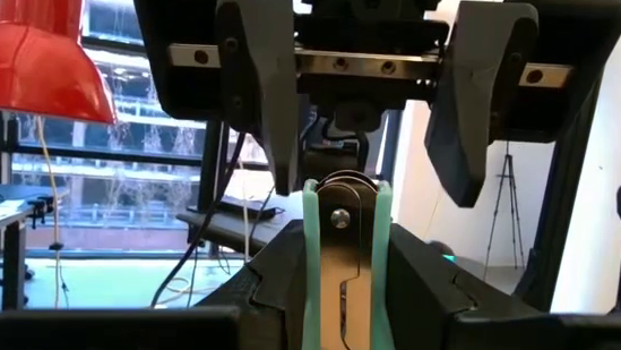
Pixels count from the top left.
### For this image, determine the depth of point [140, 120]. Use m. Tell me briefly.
Looks like 3.07 m.

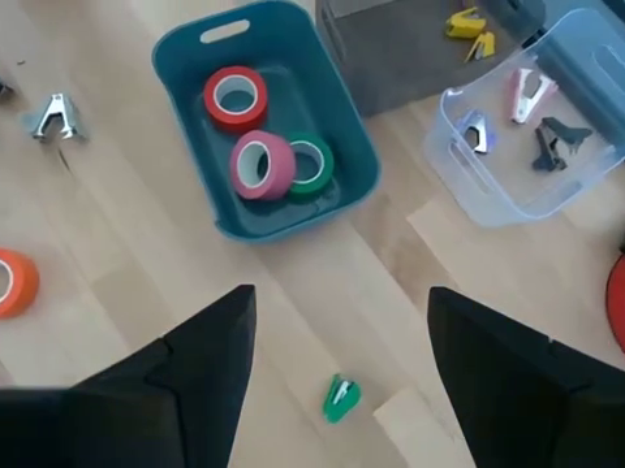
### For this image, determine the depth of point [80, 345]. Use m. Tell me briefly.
Looks like 0.37 m.

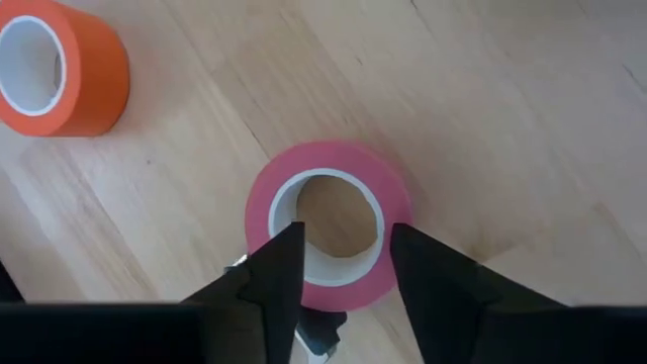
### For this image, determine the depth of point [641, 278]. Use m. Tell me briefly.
Looks like 0.11 m.

